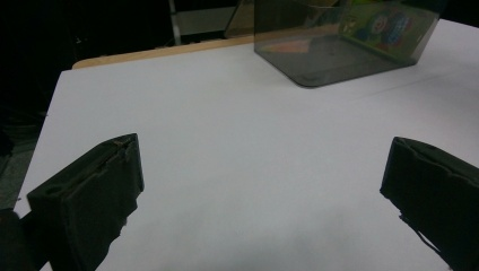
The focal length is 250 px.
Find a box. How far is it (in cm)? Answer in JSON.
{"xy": [316, 55], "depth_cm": 29.1}
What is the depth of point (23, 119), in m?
1.163
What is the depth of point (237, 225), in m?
0.171
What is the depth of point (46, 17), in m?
1.057
